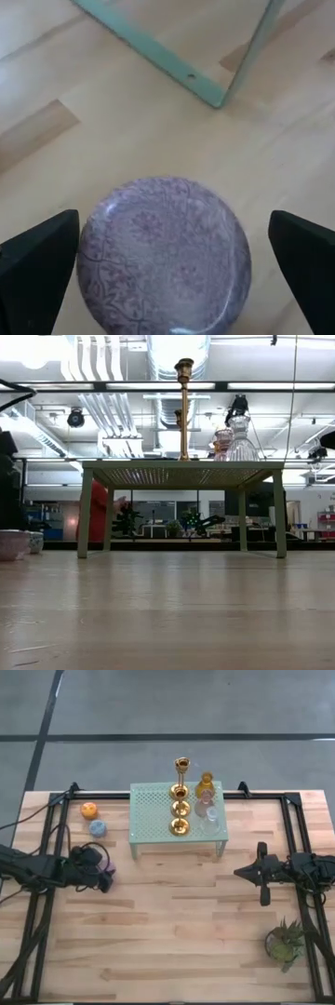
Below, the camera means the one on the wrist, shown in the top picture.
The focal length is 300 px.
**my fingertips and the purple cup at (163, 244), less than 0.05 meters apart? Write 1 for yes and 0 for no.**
1

